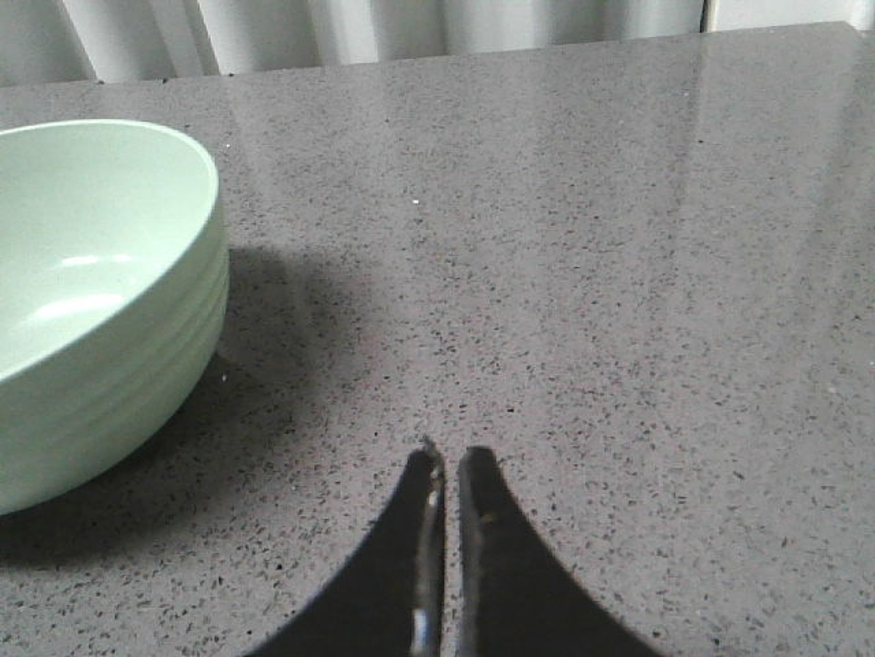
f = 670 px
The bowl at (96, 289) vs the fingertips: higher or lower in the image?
Higher
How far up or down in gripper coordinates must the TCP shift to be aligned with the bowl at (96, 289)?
3.8 cm down
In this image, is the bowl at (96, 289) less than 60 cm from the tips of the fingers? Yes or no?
Yes
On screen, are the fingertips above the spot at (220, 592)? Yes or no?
Yes
